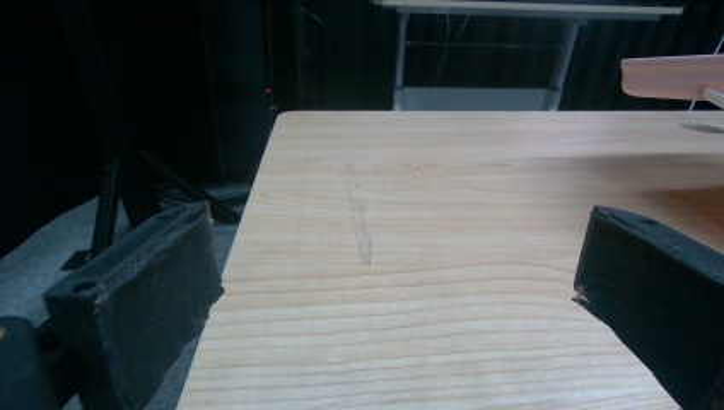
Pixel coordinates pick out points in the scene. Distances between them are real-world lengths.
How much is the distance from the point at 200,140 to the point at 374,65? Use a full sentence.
The estimated distance from the point at 374,65 to the point at 200,140 is 0.749 meters.
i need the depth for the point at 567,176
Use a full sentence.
The distance from the camera to the point at 567,176 is 0.358 meters.
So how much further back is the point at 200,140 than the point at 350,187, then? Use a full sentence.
Depth-wise, the point at 200,140 exceeds the point at 350,187 by 1.138 meters.
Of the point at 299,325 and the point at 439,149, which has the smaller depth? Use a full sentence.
Comparing how far the point at 299,325 and the point at 439,149 are from the camera, the nearer is the point at 299,325.
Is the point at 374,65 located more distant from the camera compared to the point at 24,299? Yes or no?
yes
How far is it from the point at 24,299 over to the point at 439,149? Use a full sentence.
The 3D distance between the point at 24,299 and the point at 439,149 comes to 1.160 meters.
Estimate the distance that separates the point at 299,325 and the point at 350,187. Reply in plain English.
Straight-line distance, the point at 299,325 to the point at 350,187: 0.159 meters.
